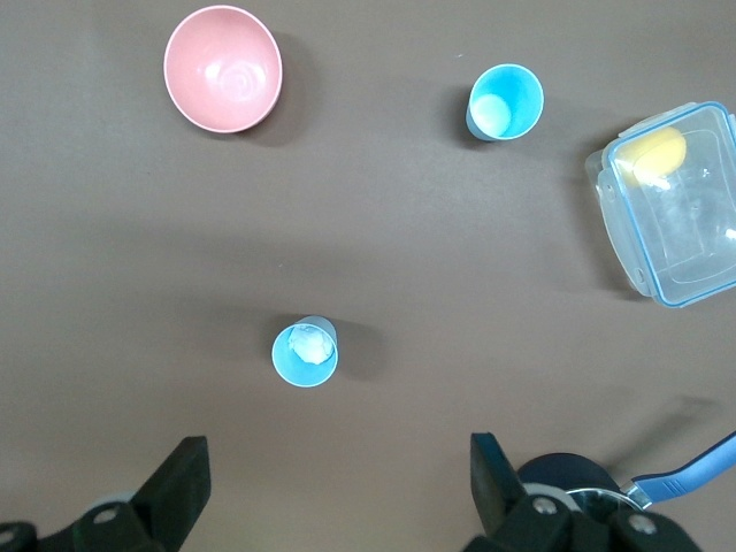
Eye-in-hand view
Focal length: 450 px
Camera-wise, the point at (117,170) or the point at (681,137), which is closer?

The point at (681,137) is the nearer one.

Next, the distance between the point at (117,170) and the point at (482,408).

It's about 0.572 m.

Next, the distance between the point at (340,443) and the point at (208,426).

~0.187 m

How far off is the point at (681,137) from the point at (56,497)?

Just about 0.947 m.

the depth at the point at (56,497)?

0.650 m.

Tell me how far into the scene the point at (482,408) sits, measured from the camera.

Its depth is about 0.597 m.

